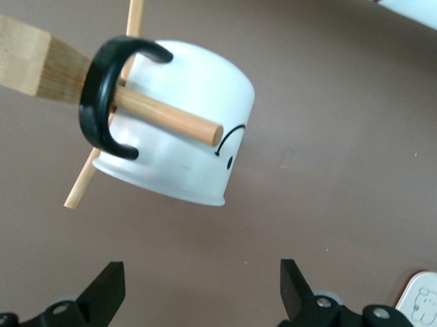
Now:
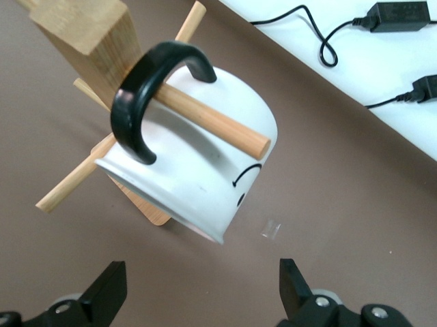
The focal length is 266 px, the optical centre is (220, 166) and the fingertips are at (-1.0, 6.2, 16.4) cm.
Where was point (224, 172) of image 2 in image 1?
[204, 147]
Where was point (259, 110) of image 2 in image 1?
[225, 75]
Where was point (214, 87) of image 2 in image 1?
[174, 65]
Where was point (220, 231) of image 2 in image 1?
[217, 195]
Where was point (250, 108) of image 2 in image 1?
[214, 77]
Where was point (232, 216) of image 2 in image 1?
[226, 178]
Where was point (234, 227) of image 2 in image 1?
[253, 166]
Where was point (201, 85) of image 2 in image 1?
[161, 67]
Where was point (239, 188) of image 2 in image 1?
[224, 155]
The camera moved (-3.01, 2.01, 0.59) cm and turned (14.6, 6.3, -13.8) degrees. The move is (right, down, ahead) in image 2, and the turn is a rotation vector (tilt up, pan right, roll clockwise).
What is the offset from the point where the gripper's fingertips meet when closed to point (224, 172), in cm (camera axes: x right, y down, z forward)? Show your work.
In image 1: (204, 147)
Lens distortion: small
Corrected for the turn = (204, 147) rotated by (-14.6, -6.3, 13.8) degrees = (171, 208)
Shift in x = 171 - 224 = -53 px
Pixels from centre = 171 - 220 = -49 px
Depth = (focal length · move right - pixels from centre · move ahead) / shift = (266 · (-3.01) - (-49) · 0.59) / (-53) = (-800.66 - (-28.91)) / (-53) = -771.75 / (-53) = 14.6 cm
Right of the camera = (x - centre x) · depth / focal length = (224 - 220) · 14.6 / 266 = 0.2 cm
Down from the camera = (y - centre y) · depth / focal length = (172 - 166) · 14.6 / 266 = 0.3 cm
Offset = (right, down, depth) - fingertips = (0.2, 0.3, 14.6) - (-1.0, 6.2, 16.4) = (1.2, -5.9, -1.8) cm
Between the fingers? no
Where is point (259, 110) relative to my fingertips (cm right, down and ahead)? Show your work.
In image 1: (225, 75)
Lens distortion: small
Corrected for the turn = (225, 75) rotated by (-14.6, -6.3, 13.8) degrees = (209, 146)
Shift in x = 209 - 259 = -50 px
Pixels from centre = 209 - 220 = -11 px
Depth = (focal length · move right - pixels from centre · move ahead) / shift = (266 · (-3.01) - (-11) · 0.59) / (-50) = (-800.66 - (-6.49)) / (-50) = -794.17 / (-50) = 15.9 cm
Right of the camera = (x - centre x) · depth / focal length = (259 - 220) · 15.9 / 266 = 2.3 cm
Down from the camera = (y - centre y) · depth / focal length = (110 - 166) · 15.9 / 266 = -3.3 cm
Offset = (right, down, depth) - fingertips = (2.3, -3.3, 15.9) - (-1.0, 6.2, 16.4) = (3.3, -9.5, -0.5) cm
Between the fingers? no
